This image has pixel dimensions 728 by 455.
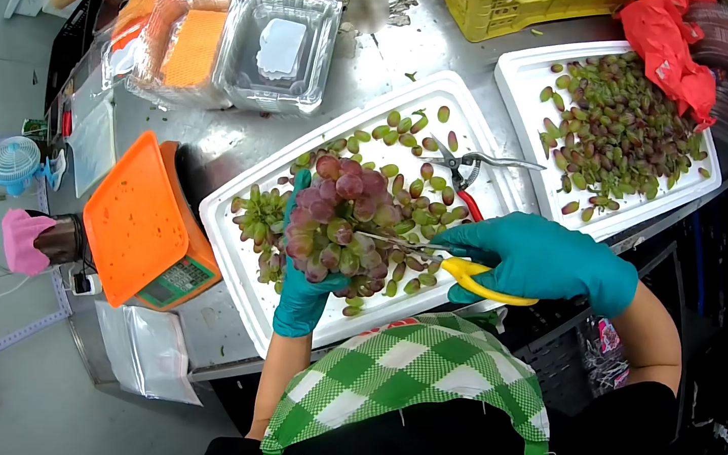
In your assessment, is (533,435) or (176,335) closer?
(533,435)

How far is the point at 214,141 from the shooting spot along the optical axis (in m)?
0.526

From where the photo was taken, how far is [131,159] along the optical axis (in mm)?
432

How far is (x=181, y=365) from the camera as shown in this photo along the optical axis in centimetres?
57.6

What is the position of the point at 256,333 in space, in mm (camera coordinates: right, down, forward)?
(-181, 176, 478)

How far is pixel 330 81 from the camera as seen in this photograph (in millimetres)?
470

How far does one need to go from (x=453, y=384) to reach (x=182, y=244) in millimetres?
425

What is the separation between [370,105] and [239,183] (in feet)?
0.771

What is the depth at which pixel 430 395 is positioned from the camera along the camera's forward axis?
0.157 m

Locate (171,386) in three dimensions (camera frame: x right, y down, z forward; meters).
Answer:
(-0.484, 0.389, 0.592)

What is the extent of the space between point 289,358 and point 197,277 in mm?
281

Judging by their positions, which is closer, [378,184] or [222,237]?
[378,184]

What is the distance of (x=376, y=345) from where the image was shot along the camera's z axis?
0.764 ft

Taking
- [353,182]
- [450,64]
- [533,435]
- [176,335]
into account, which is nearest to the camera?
[533,435]

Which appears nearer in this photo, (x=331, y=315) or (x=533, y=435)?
(x=533, y=435)

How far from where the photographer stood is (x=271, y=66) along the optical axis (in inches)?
15.56

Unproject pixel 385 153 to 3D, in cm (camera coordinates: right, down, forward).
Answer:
(3.2, -11.0, 45.0)

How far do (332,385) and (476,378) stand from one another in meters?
0.102

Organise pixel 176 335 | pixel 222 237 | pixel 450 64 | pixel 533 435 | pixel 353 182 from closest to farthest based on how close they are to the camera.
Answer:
pixel 533 435, pixel 353 182, pixel 450 64, pixel 222 237, pixel 176 335

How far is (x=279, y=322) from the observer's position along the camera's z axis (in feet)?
1.076

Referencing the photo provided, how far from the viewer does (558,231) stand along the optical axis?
0.612 ft

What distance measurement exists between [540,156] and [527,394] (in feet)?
1.087

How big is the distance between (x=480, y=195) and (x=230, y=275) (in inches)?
16.32
